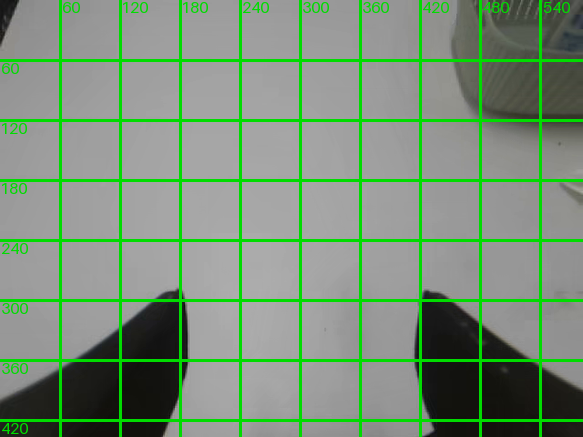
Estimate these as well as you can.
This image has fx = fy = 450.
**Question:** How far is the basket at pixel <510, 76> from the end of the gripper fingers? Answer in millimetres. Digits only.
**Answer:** 392

